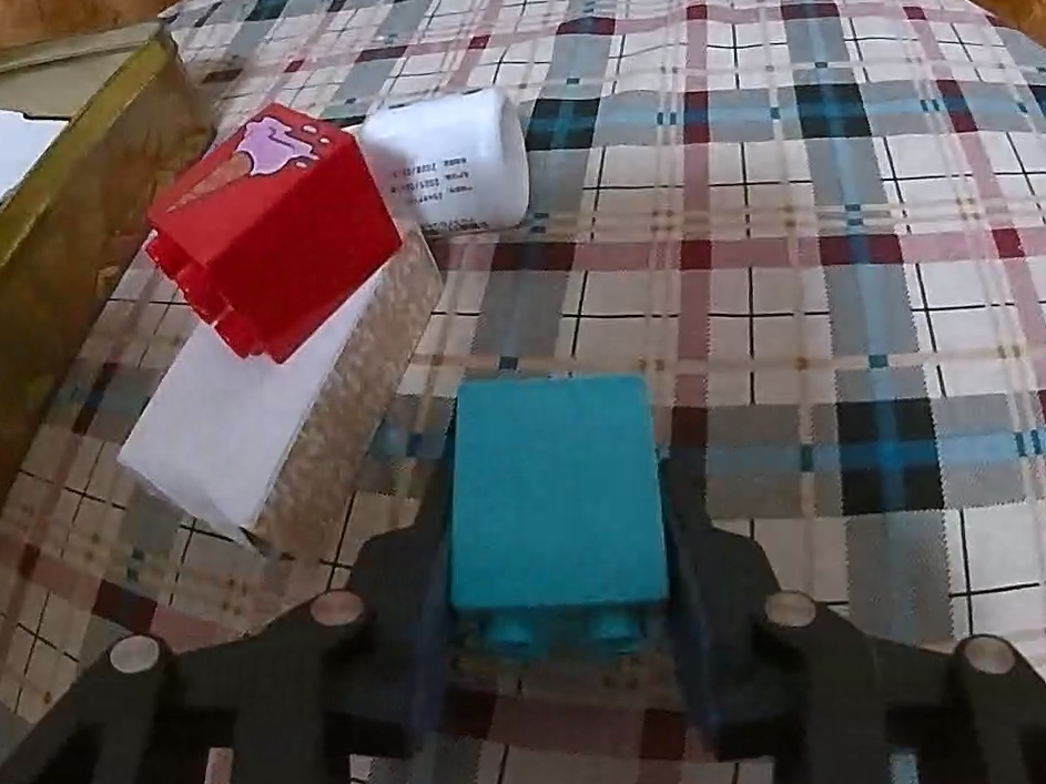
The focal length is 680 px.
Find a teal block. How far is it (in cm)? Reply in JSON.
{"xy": [557, 491], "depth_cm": 10.0}
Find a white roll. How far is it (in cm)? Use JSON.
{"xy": [455, 171], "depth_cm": 15.5}
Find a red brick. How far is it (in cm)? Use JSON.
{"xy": [277, 231], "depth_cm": 11.8}
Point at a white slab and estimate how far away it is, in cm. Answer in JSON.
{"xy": [239, 426], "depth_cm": 12.4}
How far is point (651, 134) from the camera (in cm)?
19.4
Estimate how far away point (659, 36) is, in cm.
22.2
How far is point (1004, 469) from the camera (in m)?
0.113
